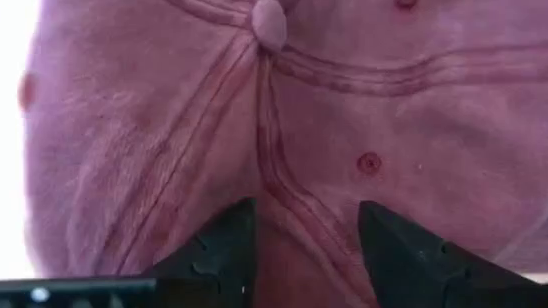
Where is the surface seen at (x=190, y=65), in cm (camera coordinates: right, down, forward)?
(-2.8, -3.0, 10.9)

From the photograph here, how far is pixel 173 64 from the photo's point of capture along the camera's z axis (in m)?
0.109

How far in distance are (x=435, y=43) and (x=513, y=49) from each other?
27 millimetres

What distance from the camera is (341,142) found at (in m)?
0.128

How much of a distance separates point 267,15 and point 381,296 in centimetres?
9.8

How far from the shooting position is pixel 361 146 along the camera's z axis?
128 millimetres

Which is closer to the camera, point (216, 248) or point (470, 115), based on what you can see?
point (216, 248)

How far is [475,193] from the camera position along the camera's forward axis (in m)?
0.120

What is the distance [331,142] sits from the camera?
5.03 inches

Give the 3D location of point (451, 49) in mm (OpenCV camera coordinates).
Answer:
(68, -40, 122)

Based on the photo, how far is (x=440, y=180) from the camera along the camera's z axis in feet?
0.403

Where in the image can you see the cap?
(261, 104)

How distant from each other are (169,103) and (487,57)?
11.7cm

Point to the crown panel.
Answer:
[306,199]

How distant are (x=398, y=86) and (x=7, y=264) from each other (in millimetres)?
164

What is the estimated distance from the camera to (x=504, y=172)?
0.119 meters

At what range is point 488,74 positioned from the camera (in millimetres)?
119
